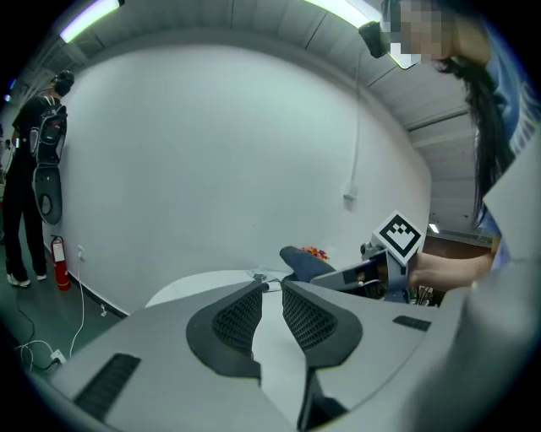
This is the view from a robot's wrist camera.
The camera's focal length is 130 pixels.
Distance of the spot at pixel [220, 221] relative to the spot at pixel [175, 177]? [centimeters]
Straight-line distance, the spot at pixel [175, 177] to the spot at pixel [220, 221]: 31.4 cm.
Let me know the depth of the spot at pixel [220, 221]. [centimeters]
The spot at pixel [220, 221] has a depth from the camera of 58.5 cm.
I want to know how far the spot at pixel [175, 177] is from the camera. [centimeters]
The spot at pixel [175, 177] is at a depth of 51.6 cm.
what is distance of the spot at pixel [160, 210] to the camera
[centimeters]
In camera coordinates, the spot at pixel [160, 210] has a depth of 50.9 cm.
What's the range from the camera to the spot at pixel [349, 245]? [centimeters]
From the viewpoint of this photo, the spot at pixel [349, 245] is 78.3 cm away.
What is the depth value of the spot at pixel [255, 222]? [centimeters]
The spot at pixel [255, 222] lies at roughly 62.6 cm from the camera.
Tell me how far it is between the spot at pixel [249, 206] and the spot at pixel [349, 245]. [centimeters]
The estimated distance from the spot at pixel [349, 245] to the spot at pixel [249, 206] is 70.1 cm.
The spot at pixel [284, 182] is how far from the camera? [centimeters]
The spot at pixel [284, 182] lies at roughly 64.4 cm from the camera.
